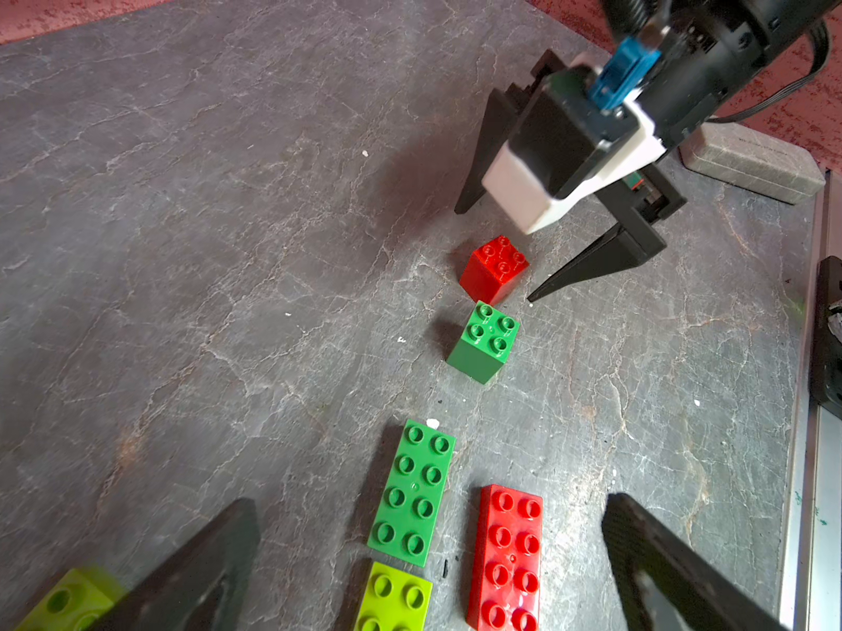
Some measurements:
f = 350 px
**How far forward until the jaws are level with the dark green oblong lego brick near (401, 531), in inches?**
2.1 in.

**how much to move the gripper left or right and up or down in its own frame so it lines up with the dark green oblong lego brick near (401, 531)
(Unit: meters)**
0.016 m left, 0.090 m down.

